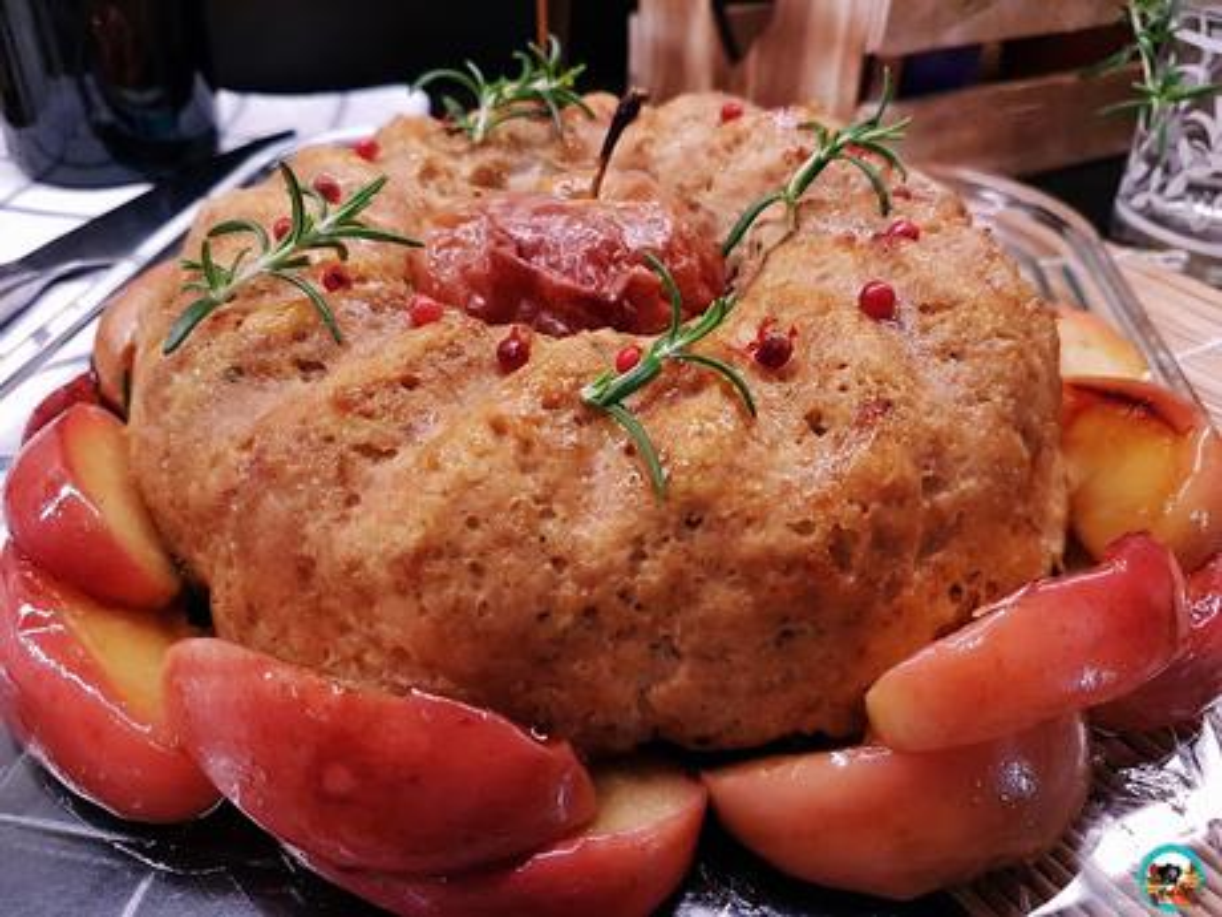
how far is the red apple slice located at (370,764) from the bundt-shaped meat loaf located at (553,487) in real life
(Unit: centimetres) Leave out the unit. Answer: 6.8
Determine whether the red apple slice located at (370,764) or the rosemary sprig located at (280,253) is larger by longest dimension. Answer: red apple slice
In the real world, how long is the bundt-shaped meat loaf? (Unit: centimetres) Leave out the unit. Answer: 19.8
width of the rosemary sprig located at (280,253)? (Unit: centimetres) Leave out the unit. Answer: 4.3
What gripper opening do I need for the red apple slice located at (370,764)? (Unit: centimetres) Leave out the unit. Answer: 3.4
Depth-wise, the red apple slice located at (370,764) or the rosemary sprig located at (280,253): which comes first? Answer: red apple slice
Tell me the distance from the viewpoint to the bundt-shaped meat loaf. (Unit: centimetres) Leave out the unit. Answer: 40.2
